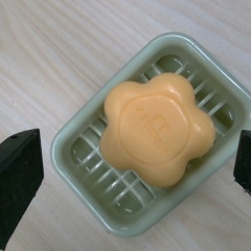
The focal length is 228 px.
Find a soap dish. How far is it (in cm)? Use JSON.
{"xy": [74, 137], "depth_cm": 15.8}
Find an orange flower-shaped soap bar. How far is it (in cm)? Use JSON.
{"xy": [156, 128], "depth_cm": 12.2}
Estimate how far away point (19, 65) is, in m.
0.192
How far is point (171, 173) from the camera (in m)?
0.123
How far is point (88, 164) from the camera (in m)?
0.163
